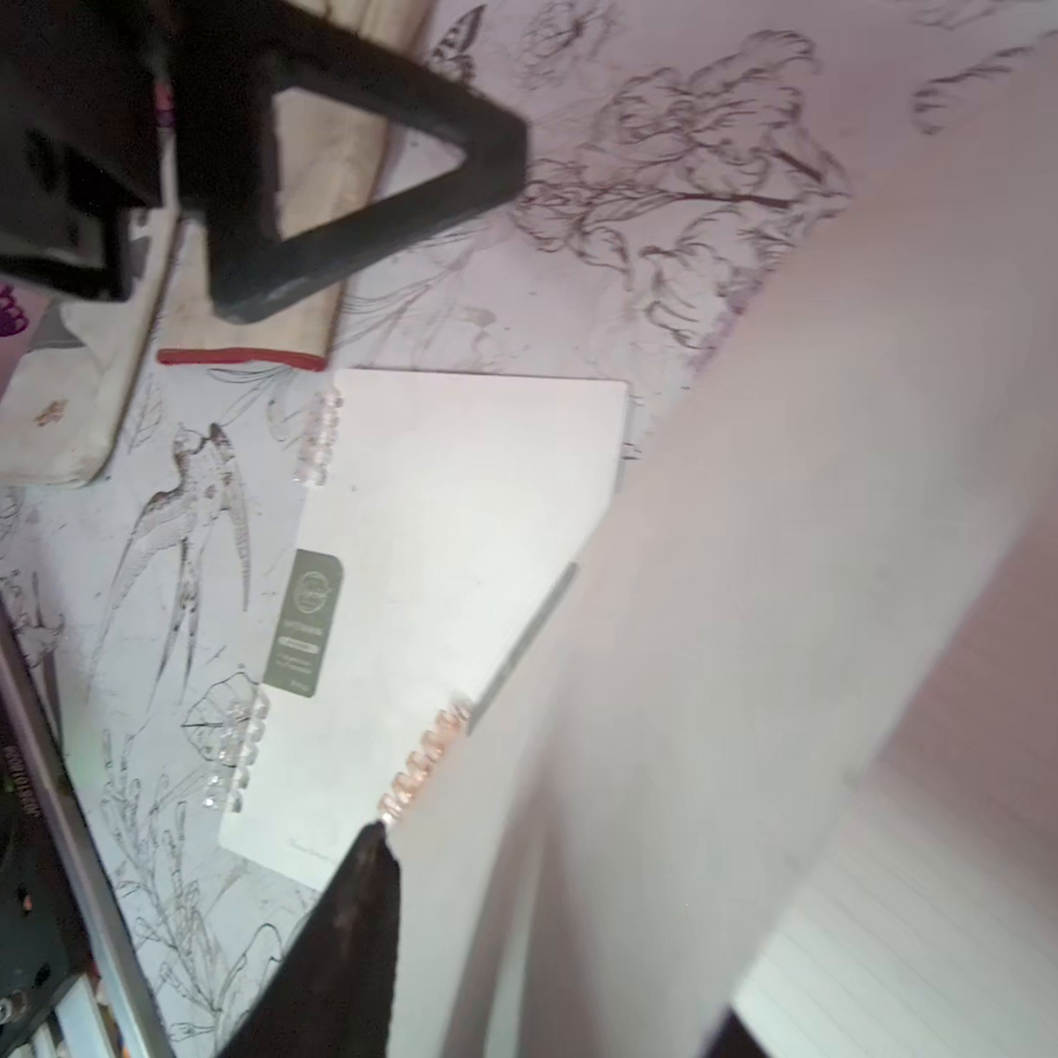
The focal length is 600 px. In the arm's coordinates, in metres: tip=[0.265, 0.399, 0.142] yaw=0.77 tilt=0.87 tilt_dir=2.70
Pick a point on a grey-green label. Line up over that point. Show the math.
Grey-green label: at (316, 578)
Where the gripper would land: (632, 796)
Offset right in the picture ≈ -0.142 m
Offset up in the picture ≈ 0.085 m
Picture right, in the arm's axes = (cos(yaw), sin(yaw)) = (cos(0.77), sin(0.77)) = (0.718, 0.696)
Picture up, in the arm's axes = (-sin(yaw), cos(yaw)) = (-0.696, 0.718)
Move = offset right × picture right + offset up × picture up = -0.142 × (0.718, 0.696) + 0.085 × (-0.696, 0.718) = (-0.161, -0.038) m
Target = tip + move = (0.265, 0.399) + (-0.161, -0.038) = (0.104, 0.361) m
Length of the move = √((-0.161)² + (-0.038)²) = 0.165 m
Lined up before the move (within 0.02 m)? 0.165 ≥ 0.02, so no
